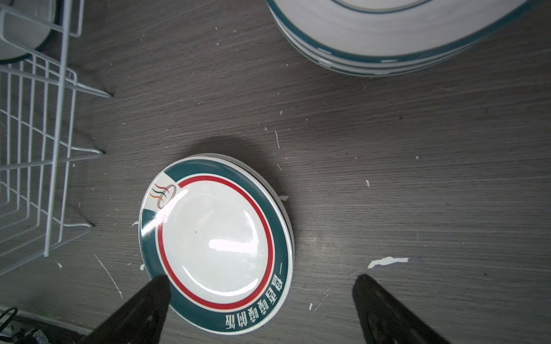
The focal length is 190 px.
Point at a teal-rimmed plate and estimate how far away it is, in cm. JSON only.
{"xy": [215, 235], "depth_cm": 20.2}
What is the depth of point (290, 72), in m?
0.183
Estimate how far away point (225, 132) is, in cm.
20.9
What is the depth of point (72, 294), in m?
0.330
